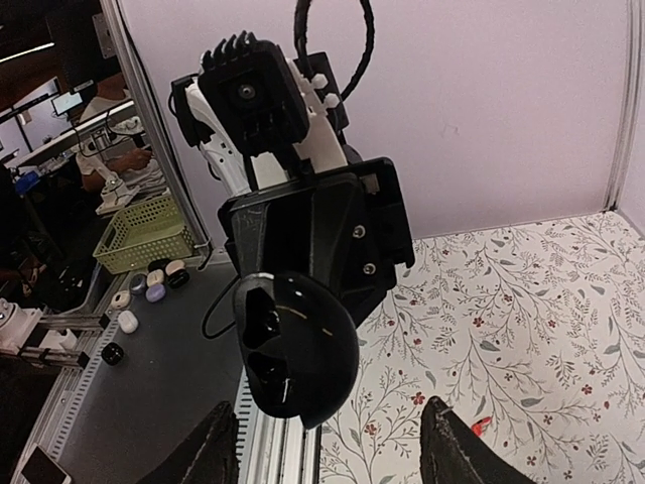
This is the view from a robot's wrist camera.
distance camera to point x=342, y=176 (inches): 6.5
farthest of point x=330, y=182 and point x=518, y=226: point x=518, y=226
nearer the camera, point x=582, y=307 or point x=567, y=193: point x=582, y=307
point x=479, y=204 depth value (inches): 28.0
